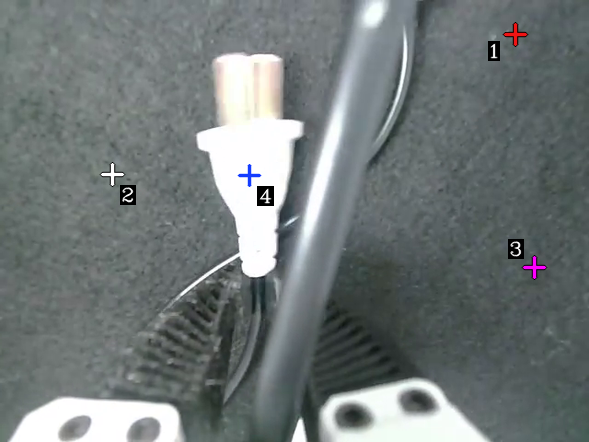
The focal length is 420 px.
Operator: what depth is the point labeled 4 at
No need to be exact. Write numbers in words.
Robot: four inches
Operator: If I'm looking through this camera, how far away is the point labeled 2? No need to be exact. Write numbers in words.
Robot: four inches
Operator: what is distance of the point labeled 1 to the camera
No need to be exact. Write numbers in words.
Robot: four inches
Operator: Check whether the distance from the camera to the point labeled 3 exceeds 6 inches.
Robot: no
